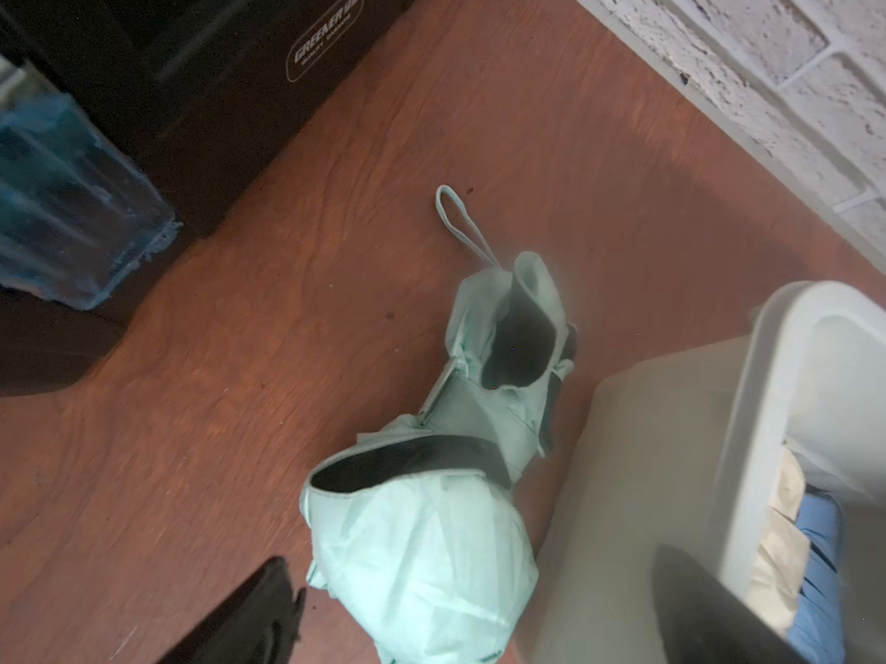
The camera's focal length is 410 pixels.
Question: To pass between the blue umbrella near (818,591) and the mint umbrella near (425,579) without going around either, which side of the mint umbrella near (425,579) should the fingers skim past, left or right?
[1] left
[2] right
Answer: 2

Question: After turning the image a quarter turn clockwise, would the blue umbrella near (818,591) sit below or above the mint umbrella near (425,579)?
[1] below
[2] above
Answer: 1

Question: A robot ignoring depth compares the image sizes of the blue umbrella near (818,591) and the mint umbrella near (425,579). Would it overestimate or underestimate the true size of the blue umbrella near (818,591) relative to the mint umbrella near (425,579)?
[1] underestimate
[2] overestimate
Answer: 1

